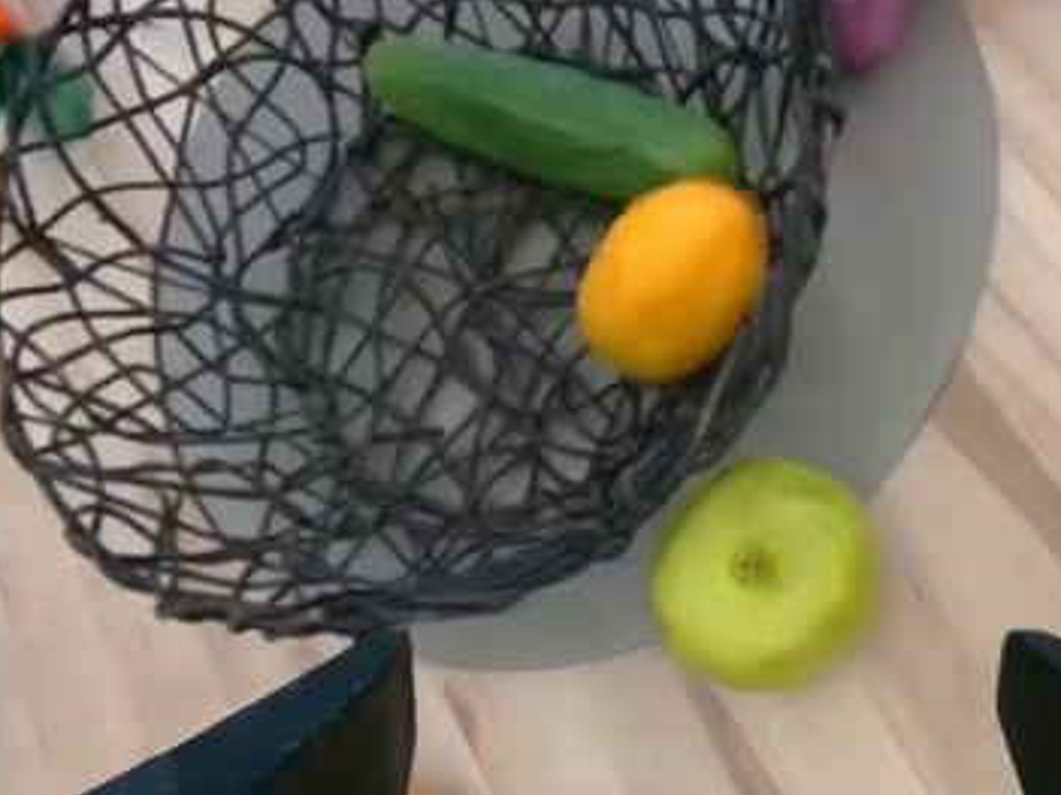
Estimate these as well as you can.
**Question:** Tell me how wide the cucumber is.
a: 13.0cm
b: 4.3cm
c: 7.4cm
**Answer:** b

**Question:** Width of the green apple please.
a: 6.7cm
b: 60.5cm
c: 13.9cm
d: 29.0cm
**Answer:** a

